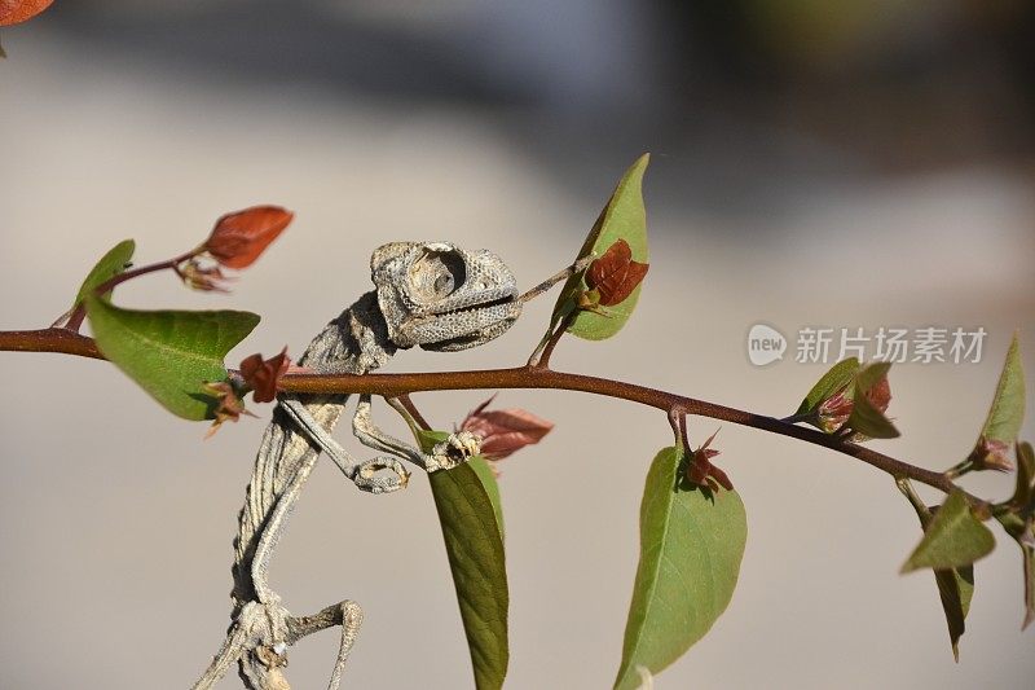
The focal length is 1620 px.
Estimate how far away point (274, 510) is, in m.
0.349
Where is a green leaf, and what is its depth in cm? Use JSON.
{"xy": [475, 558], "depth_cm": 33.7}
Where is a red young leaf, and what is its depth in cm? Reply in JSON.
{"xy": [505, 429], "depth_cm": 33.1}
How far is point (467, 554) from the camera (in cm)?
33.8
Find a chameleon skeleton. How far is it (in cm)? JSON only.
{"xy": [303, 429], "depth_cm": 34.5}
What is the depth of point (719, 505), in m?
0.330
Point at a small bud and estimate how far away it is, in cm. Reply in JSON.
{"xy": [246, 234], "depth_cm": 28.4}
